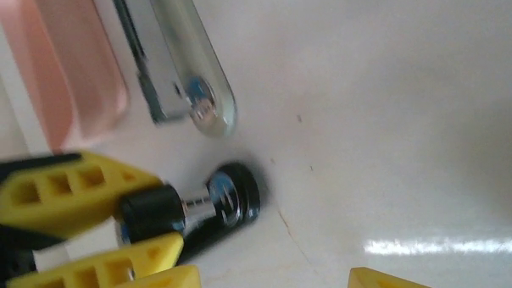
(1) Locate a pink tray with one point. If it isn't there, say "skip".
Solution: (x=71, y=61)
